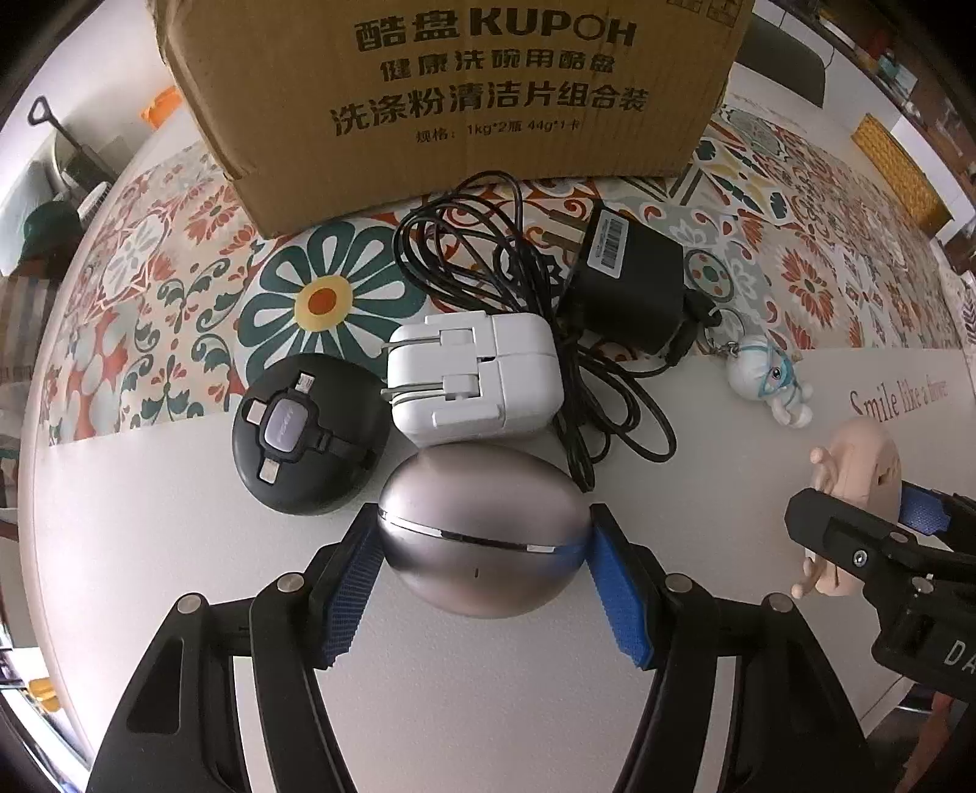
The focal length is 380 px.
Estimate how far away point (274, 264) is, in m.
0.152
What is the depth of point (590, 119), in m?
0.124
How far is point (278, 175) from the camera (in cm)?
11.4
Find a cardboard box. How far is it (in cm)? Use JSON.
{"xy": [330, 108], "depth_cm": 9.4}
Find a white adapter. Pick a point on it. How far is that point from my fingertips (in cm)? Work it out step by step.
Where the fingertips would meet: at (483, 512), depth ~ 13.1 cm
White adapter: at (465, 376), depth ~ 9.0 cm
Forward = object depth - fingertip depth = 9.0 - 13.1 = -4.1 cm
Right of the fingertips ~ -0.4 cm
Down from the fingertips ~ -4.4 cm
Straight-line distance = sqrt(forward**2 + right**2 + down**2) = sqrt((-4.1)**2 + (-0.4)**2 + (-4.4)**2) = 6.0 cm
